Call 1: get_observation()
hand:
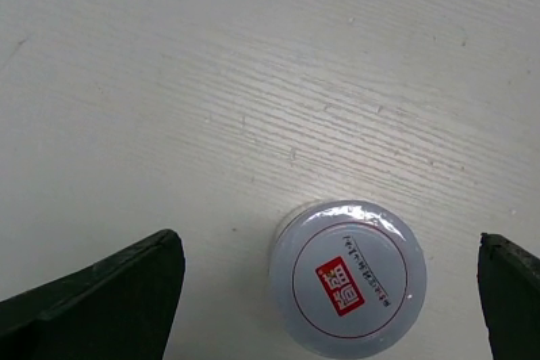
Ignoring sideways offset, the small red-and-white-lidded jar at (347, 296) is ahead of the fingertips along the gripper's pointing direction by 13 millimetres.
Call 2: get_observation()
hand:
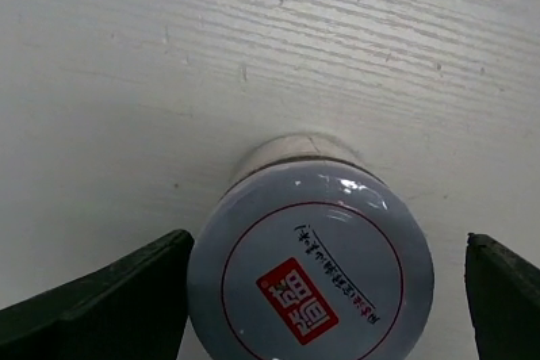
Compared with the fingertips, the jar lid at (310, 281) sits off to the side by 3 millimetres to the left.
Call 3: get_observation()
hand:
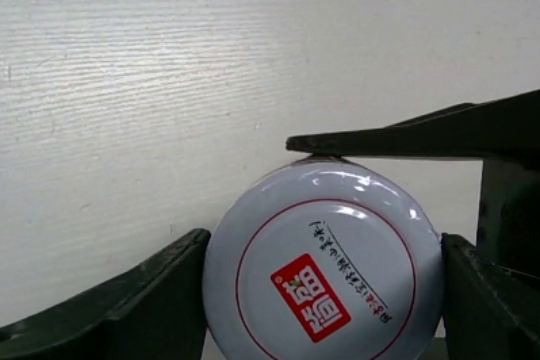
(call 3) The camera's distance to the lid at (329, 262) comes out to 128 millimetres.
